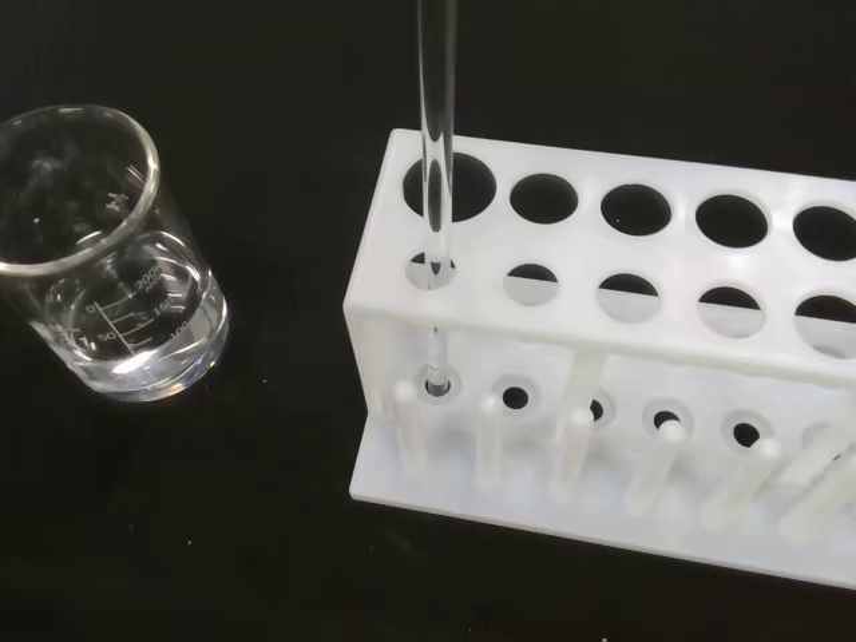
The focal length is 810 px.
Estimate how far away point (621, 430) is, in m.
0.30
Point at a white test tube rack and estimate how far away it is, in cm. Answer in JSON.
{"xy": [652, 475], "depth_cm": 26.2}
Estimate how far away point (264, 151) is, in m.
0.39
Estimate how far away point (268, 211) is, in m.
0.37
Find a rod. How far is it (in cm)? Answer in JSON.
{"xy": [438, 76], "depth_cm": 18.4}
